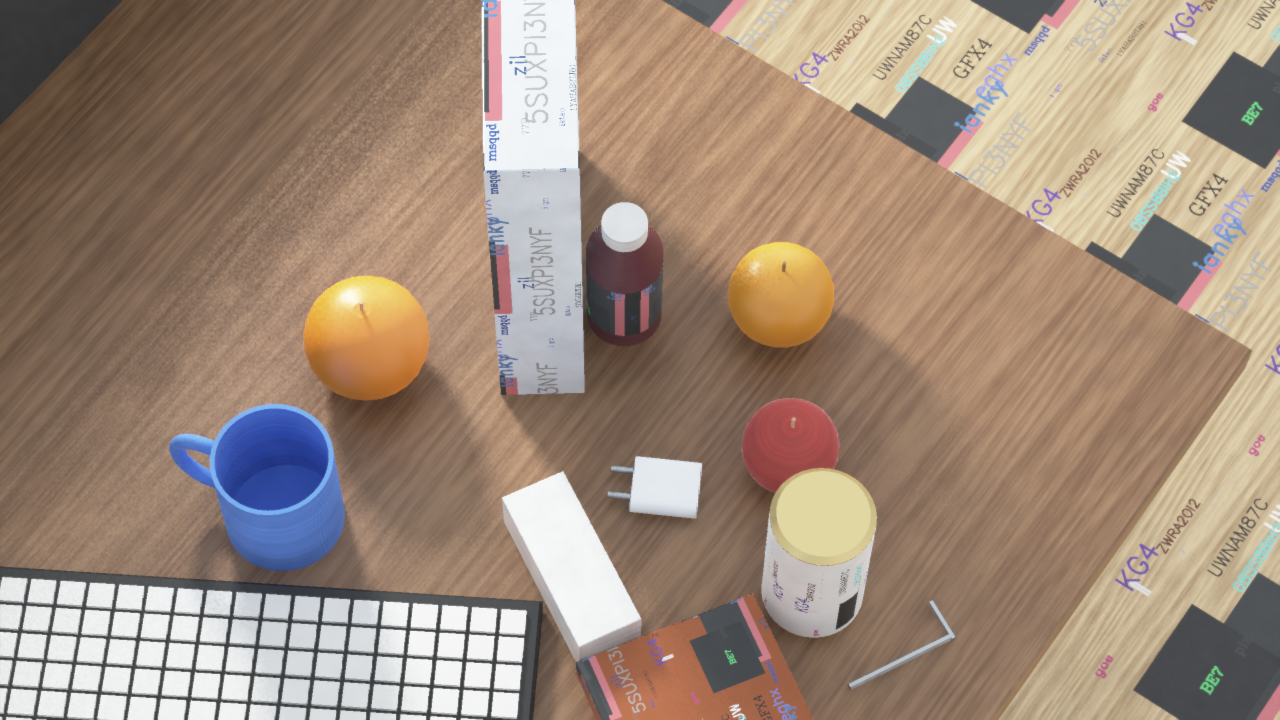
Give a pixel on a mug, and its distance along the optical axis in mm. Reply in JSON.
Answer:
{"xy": [270, 479], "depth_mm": 1916}

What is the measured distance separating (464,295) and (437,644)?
0.265 metres

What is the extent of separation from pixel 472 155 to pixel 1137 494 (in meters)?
0.519

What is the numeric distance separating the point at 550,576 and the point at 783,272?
0.851 ft

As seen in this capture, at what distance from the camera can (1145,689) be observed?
278.8 centimetres

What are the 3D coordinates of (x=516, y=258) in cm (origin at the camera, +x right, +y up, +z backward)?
(-7.6, 6.3, -179.1)

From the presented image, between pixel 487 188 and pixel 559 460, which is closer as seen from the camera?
pixel 487 188

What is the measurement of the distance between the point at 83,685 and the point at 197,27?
51.7 cm

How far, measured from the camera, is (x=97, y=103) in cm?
206.0

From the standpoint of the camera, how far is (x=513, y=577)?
188.9 cm

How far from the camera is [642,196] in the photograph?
79.79 inches

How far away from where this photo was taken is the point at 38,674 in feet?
6.025

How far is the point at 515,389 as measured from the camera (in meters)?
1.945

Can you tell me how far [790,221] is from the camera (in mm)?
2018

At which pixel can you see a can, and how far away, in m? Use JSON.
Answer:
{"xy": [817, 552], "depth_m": 1.765}

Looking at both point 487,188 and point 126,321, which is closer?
point 487,188

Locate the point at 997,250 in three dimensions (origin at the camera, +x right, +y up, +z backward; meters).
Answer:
(0.248, 0.076, -2.008)

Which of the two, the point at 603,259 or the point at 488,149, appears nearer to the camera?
the point at 488,149

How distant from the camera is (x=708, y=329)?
6.485ft
